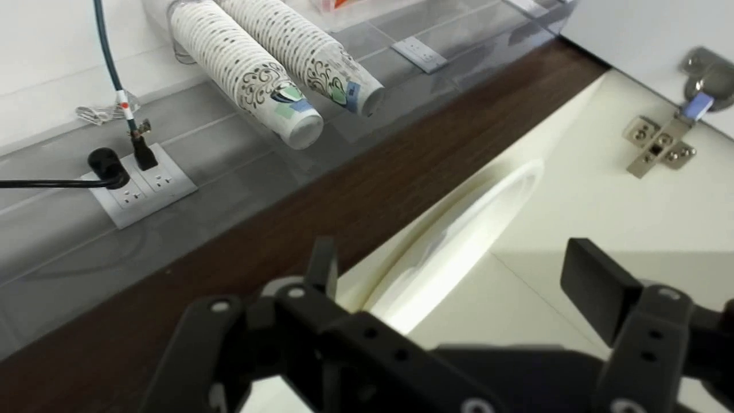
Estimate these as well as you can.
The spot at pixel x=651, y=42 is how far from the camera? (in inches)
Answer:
12.9in
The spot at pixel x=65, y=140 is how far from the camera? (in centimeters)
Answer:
65.5cm
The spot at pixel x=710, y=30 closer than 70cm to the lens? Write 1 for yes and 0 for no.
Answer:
1
